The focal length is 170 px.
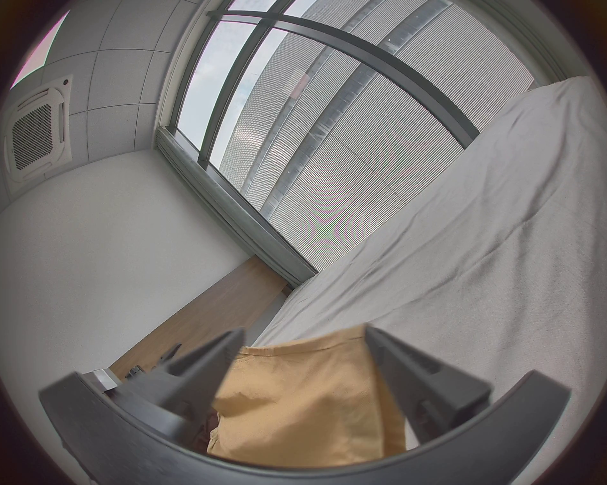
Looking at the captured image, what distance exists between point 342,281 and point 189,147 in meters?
2.054

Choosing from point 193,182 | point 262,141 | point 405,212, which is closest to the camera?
point 405,212

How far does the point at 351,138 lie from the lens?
845mm

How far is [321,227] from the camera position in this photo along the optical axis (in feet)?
3.817

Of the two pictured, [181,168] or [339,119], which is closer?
[339,119]

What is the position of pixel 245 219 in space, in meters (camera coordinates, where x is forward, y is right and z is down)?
(1.298, -0.476, -0.187)

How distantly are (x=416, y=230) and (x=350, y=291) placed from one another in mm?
294

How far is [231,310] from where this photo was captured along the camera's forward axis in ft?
3.383

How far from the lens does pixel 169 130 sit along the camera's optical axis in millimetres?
1435

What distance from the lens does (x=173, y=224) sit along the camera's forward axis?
1.184 m

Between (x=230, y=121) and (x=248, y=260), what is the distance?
1.217m

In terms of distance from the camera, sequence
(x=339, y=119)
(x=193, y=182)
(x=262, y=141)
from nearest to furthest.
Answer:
(x=339, y=119), (x=262, y=141), (x=193, y=182)

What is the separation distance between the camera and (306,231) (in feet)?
4.041

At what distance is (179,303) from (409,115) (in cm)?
177.5

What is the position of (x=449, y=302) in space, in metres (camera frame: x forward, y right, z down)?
(0.189, 0.219, 0.089)

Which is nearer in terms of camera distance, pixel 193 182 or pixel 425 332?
pixel 425 332

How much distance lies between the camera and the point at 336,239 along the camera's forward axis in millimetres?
1145

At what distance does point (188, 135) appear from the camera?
1.489m

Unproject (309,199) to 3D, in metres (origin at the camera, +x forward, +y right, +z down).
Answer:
(1.116, 0.043, -0.298)

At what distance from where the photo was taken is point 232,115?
1118 millimetres

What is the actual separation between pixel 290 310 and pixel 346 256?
46.2cm

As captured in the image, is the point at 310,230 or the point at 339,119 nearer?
the point at 339,119

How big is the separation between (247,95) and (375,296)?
5.069 ft
